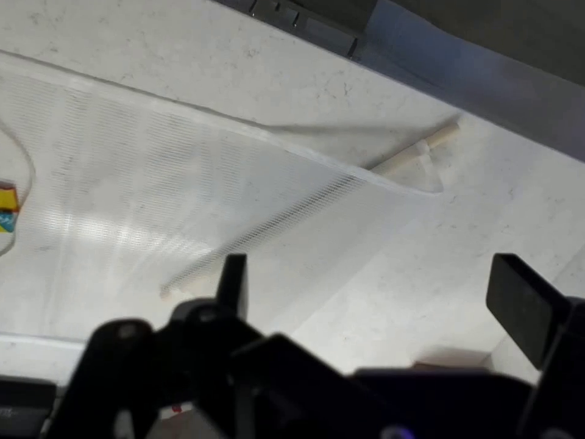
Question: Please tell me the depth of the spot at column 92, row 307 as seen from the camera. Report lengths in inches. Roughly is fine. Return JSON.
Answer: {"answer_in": 19}

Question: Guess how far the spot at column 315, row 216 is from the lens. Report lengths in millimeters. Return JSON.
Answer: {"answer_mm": 471}

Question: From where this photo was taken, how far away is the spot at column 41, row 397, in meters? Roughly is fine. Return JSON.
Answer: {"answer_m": 0.50}

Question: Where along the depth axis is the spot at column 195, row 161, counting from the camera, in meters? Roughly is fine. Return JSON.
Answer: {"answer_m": 0.41}

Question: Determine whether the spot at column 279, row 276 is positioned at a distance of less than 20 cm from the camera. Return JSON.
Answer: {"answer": false}

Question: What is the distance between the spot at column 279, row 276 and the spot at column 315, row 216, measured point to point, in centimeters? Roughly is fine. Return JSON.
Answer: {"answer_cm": 9}

